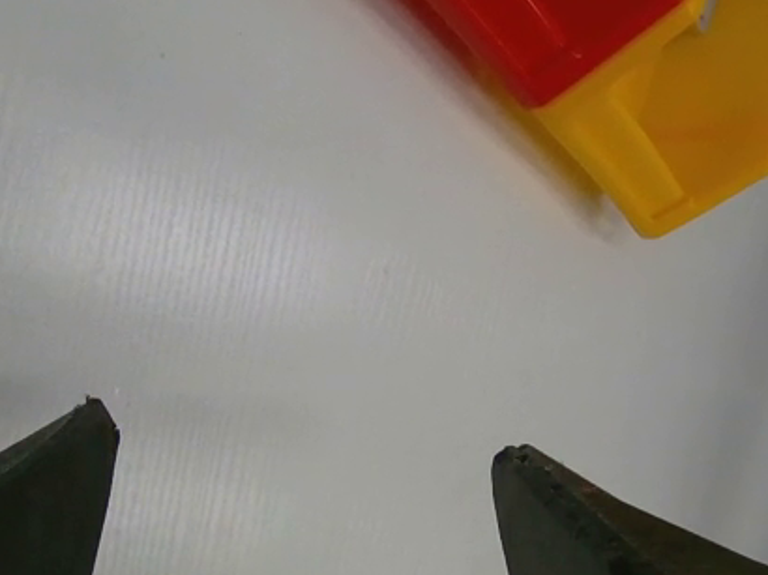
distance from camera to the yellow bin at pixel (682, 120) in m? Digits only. 0.378
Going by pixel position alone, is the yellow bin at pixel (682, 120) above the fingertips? yes
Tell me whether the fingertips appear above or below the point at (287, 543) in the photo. above
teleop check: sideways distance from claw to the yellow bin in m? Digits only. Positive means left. -0.189
